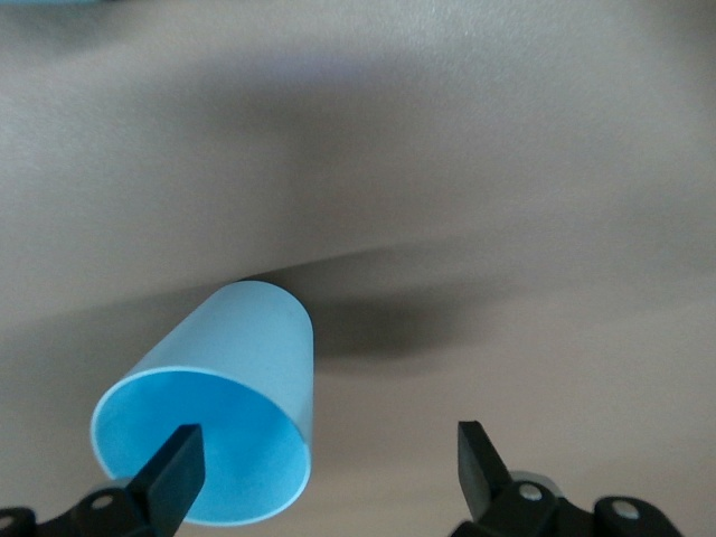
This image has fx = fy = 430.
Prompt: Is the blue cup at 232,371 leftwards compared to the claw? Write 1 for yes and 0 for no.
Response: 1

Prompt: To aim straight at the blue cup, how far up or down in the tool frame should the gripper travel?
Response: Up: 2.9 cm.

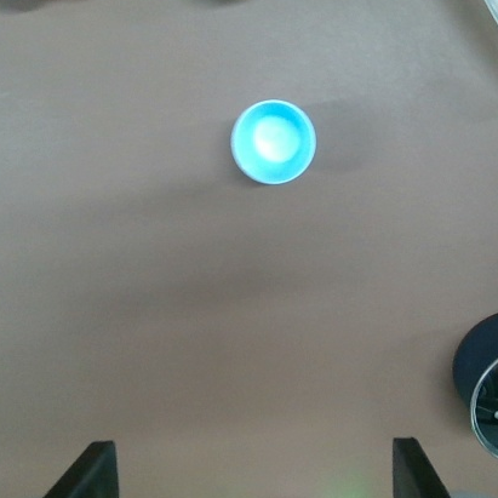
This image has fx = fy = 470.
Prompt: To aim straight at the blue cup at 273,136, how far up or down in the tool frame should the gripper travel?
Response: Up: 16.6 cm.

